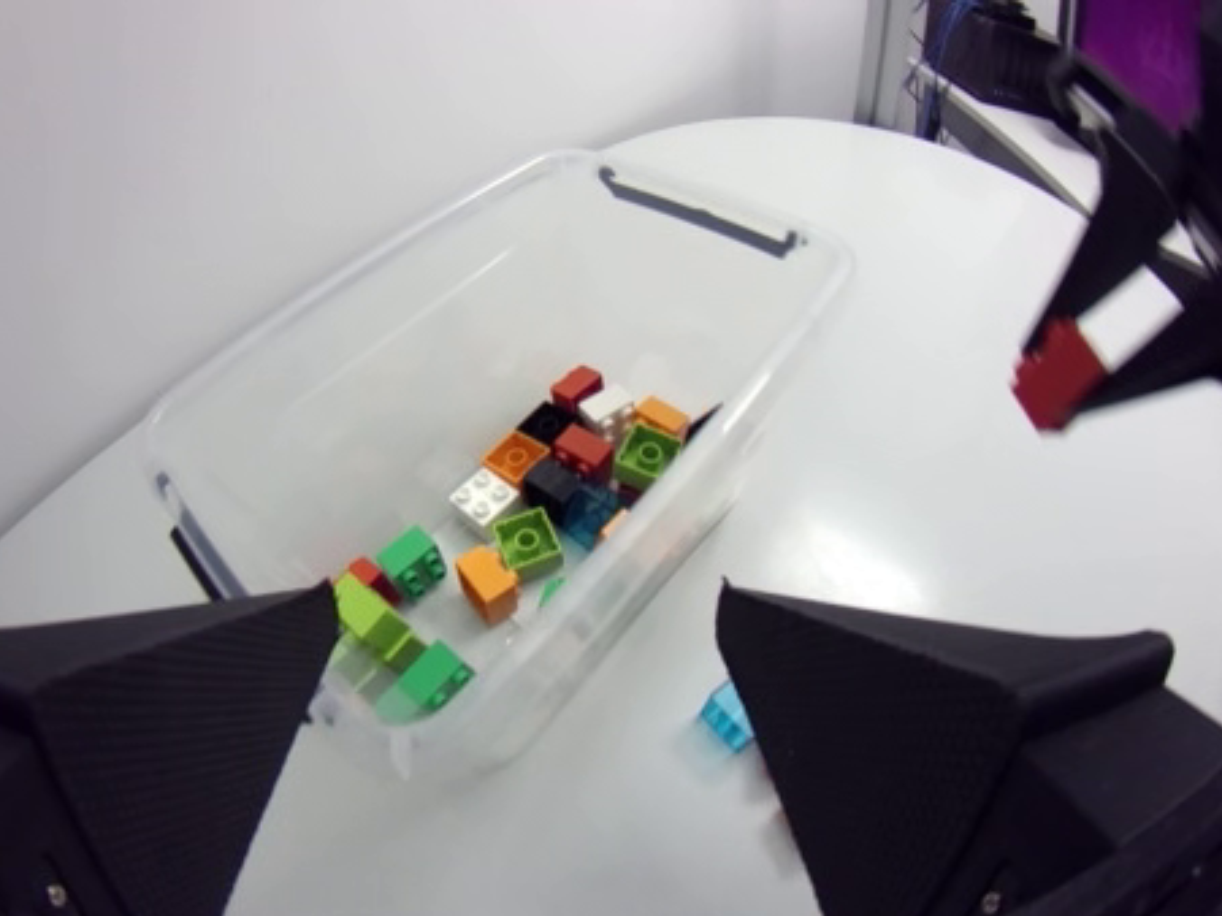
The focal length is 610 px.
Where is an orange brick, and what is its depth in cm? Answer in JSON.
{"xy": [486, 578], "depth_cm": 32.0}
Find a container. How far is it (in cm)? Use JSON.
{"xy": [594, 266], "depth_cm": 36.4}
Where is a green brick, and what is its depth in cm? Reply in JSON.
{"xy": [529, 543], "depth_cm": 35.2}
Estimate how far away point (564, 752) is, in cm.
28.7
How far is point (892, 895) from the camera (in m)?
0.047
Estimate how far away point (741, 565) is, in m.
0.344
